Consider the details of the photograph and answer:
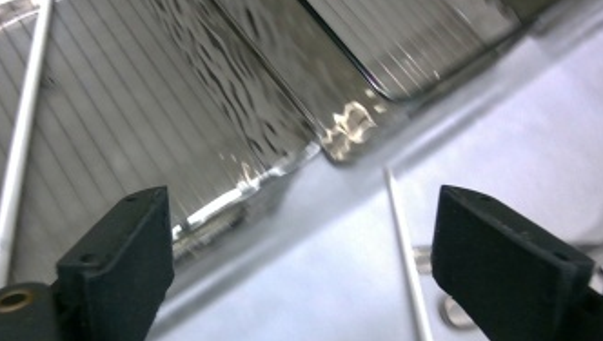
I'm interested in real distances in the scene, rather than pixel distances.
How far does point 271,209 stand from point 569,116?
21.4 centimetres

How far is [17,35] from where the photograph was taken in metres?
0.218

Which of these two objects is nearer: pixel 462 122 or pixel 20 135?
pixel 20 135

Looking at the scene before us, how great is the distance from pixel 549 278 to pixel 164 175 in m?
0.180

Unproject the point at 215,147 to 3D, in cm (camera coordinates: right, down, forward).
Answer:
(-4.8, -1.3, 21.7)

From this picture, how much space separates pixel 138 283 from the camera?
75mm

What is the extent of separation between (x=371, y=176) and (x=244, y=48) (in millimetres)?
110

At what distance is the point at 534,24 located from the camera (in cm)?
19.5

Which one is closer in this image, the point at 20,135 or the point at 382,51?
the point at 20,135

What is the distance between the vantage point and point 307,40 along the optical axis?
0.182m

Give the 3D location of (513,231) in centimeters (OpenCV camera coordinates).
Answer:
(4.0, 1.2, 7.8)

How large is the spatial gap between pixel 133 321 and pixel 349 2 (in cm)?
25.5

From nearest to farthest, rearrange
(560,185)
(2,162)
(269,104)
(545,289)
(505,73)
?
(545,289) → (269,104) → (2,162) → (560,185) → (505,73)

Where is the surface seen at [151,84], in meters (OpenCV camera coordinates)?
(-0.087, -0.050, 0.224)

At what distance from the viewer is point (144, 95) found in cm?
22.0

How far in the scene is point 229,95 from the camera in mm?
202

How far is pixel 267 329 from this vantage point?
0.191 m

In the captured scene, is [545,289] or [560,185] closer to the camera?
[545,289]

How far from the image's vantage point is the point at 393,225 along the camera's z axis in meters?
0.224

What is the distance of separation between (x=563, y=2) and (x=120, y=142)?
0.773 ft

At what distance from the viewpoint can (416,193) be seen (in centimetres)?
23.4

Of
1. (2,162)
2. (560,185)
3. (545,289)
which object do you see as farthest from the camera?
(560,185)

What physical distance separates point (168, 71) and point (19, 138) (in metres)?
0.087
